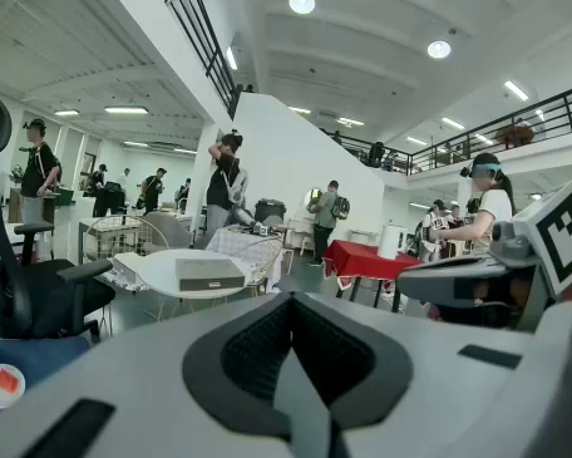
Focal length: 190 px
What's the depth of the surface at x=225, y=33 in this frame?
Approx. 8.3 feet
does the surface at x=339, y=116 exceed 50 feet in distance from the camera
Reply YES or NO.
NO
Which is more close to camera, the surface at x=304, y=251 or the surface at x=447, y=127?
The surface at x=304, y=251
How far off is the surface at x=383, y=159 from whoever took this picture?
Approx. 19.2 feet
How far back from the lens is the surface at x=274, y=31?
Approx. 12.4 feet
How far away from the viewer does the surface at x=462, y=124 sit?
Approx. 16.9 feet
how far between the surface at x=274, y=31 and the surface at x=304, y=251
Approx. 20.6 feet
